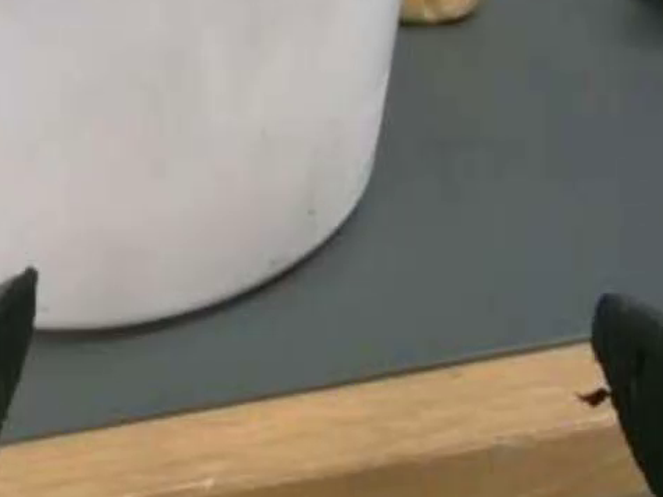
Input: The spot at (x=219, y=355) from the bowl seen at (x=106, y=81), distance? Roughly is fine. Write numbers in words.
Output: Sixty-six millimetres
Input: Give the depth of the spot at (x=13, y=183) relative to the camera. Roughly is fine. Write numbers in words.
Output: One hundred sixty-four millimetres
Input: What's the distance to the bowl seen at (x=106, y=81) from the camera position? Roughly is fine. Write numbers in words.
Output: One hundred fifty-five millimetres
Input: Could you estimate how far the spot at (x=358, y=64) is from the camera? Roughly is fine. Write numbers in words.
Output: Two hundred three millimetres
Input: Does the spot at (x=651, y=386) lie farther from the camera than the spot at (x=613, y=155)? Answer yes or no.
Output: No
